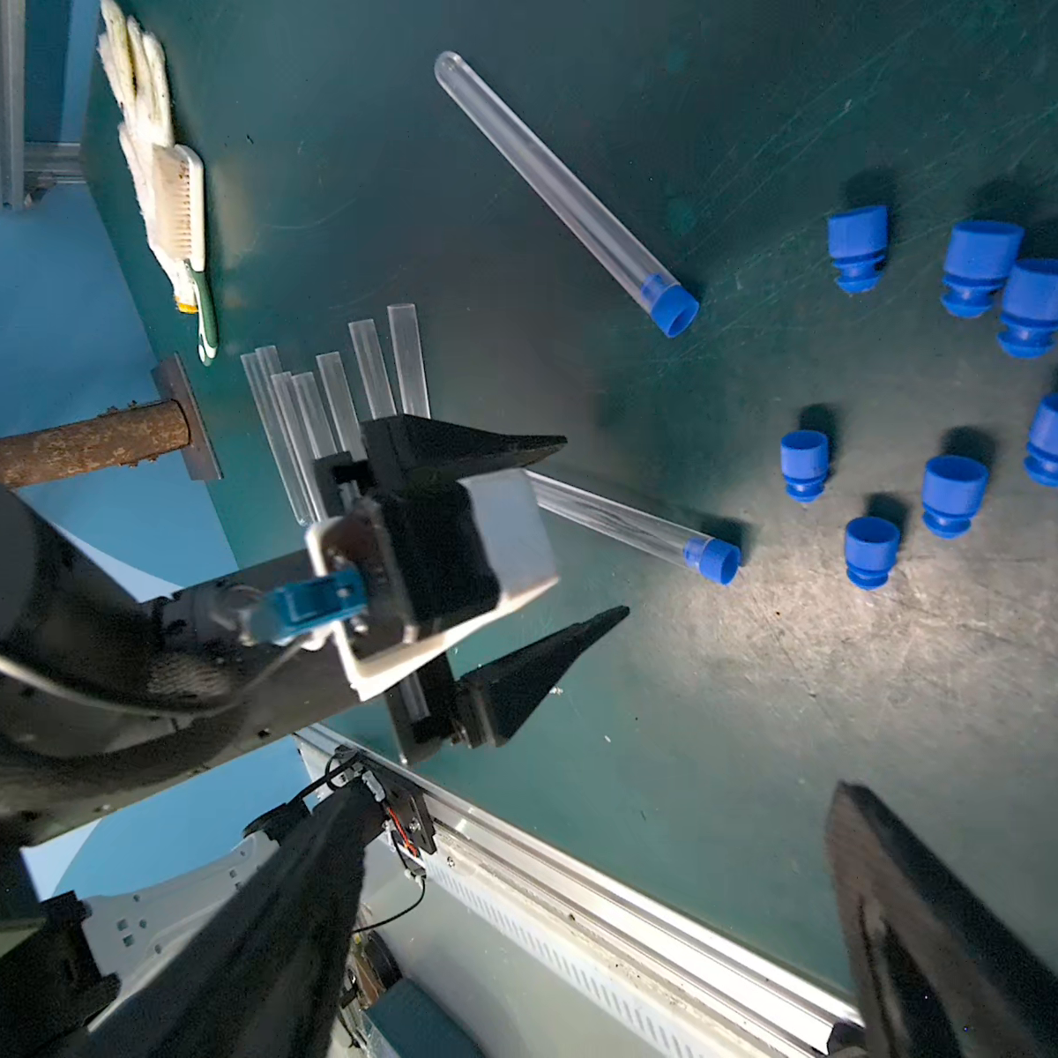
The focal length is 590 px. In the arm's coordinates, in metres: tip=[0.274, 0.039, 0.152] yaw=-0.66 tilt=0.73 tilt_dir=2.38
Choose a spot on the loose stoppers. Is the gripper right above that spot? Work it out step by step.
Loose stoppers: pixel (954, 495)
Spot straight below the gripper: (874, 531)
Offset right in the image ≈ 0.019 m
Offset up in the image ≈ 0.019 m
Image right, in the arm's axes = (cos(yaw), sin(yaw)) = (cos(-0.66), sin(-0.66)) = (0.790, -0.613)
Image up, in the arm's axes = (-sin(yaw), cos(yaw)) = (0.613, 0.790)
Move = offset right × image right + offset up × image up = 0.019 × (0.790, -0.613) + 0.019 × (0.613, 0.790) = (0.027, 0.003) m
Target = tip + move = (0.274, 0.039) + (0.027, 0.003) = (0.301, 0.042) m
Length of the move = √(0.027² + 0.003²) = 0.027 m
Lined up (within 0.02 m)? 0.027 ≥ 0.02, so no
